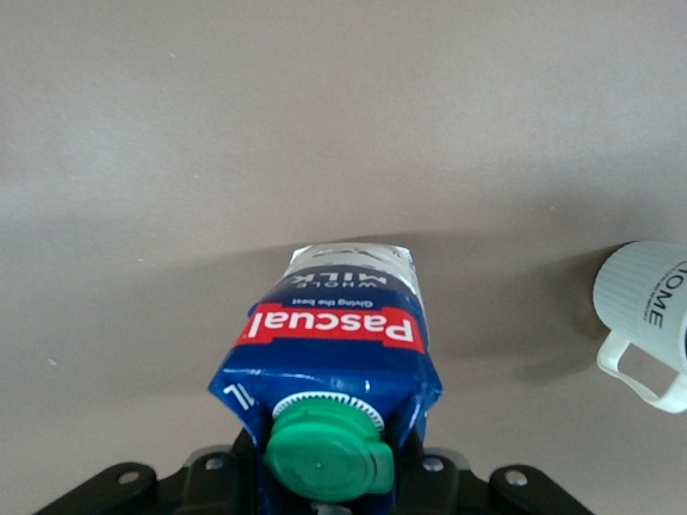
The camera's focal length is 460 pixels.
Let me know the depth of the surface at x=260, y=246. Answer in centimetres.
33.1 cm.
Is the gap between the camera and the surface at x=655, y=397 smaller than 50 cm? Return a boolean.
True
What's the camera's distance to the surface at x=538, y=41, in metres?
0.312 m.
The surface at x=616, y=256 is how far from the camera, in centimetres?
33.6 cm.
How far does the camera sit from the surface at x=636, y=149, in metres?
0.328 m.
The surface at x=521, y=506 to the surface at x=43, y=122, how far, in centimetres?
35.0 cm.
